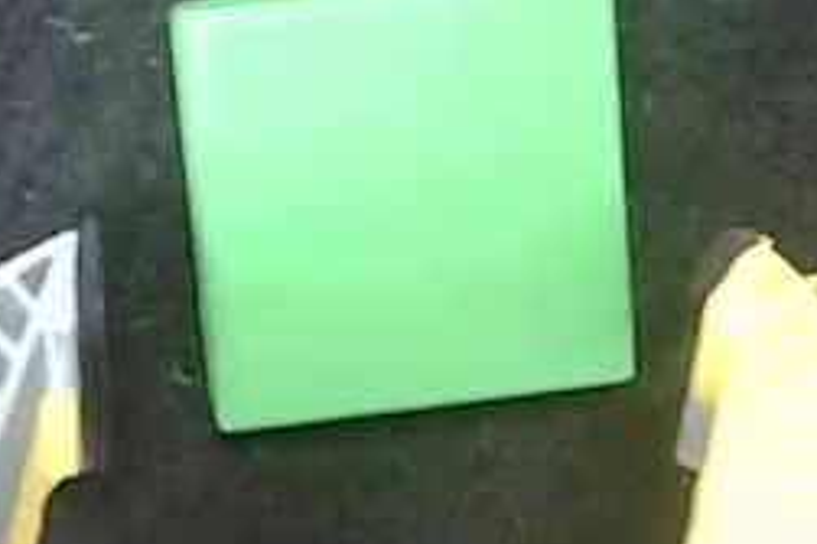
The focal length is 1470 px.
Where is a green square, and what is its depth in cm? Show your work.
Position in the image: (395, 180)
Edge pixels: (189, 217), (622, 172)
Size in the image = √((622 − 189)² + (217 − 172)²) = 435 px
Actual size ≈ 3.8 cm
Distance from the camera = focal length × actual size ÷ size in the image = 1470 × 3.8 ÷ 435 = 12.8 cm
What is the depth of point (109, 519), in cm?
13.8
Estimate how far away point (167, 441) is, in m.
0.138
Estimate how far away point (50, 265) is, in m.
0.122
